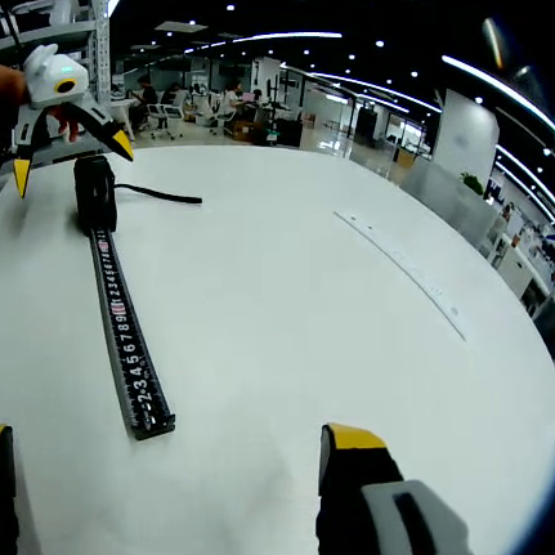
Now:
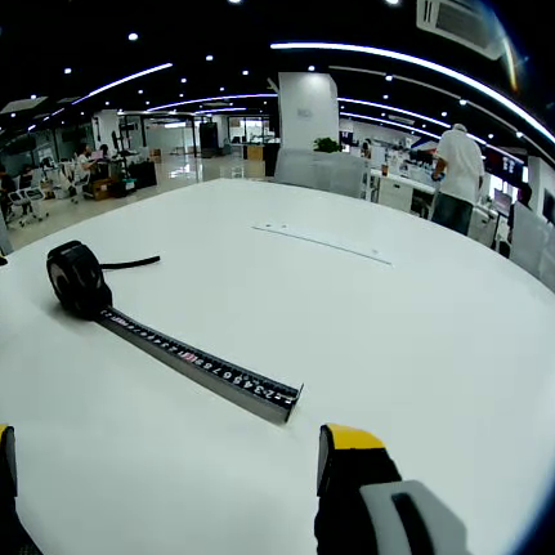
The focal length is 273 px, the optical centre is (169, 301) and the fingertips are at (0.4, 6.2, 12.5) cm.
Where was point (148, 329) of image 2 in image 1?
[118, 263]
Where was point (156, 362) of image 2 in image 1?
[96, 298]
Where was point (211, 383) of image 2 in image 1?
[112, 345]
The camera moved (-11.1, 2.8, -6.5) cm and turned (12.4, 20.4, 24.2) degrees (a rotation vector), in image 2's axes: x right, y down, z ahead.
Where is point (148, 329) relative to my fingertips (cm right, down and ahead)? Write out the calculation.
In image 1: (118, 263)
Lens distortion: small
With the camera's turn undone = (118, 263) rotated by (-12.4, -20.4, -24.2) degrees = (7, 371)
Parallax in x = 7 - 148 = -141 px
Pixels from centre = 7 - 169 = -162 px
Depth = (focal length * move right - pixels from centre * move ahead) / parallax = (273 * (-11.1) - (-162) * (-6.5)) / (-141) = (-3030.3 - 1053) / (-141) = -4083.3 / (-141) = 29.0 cm
Right of the camera = (x - centre x) * depth / focal length = (148 - 169) * 29.0 / 273 = -2.2 cm
Down from the camera = (y - centre y) * depth / focal length = (329 - 301) * 29.0 / 273 = 3.0 cm
From the fingertips = (right, down, depth) - fingertips = (-2.2, 3.0, 29.0) - (0.4, 6.2, 12.5) = (-2.6, -3.2, 16.5) cm
Between the fingers? no
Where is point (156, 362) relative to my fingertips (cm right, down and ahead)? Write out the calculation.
In image 1: (96, 298)
Lens distortion: small
With the camera's turn undone = (96, 298) rotated by (-12.4, -20.4, -24.2) degrees = (-6, 423)
Parallax in x = -6 - 156 = -162 px
Pixels from centre = -6 - 169 = -175 px
Depth = (focal length * move right - pixels from centre * move ahead) / parallax = (273 * (-11.1) - (-175) * (-6.5)) / (-162) = (-3030.3 - 1137.5) / (-162) = -4167.8 / (-162) = 25.7 cm
Right of the camera ~ -1.3 cm
Down from the camera ~ 5.9 cm
From the fingertips = (right, down, depth) - fingertips = (-1.3, 5.9, 25.7) - (0.4, 6.2, 12.5) = (-1.7, -0.3, 13.2) cm
Between the fingers? no
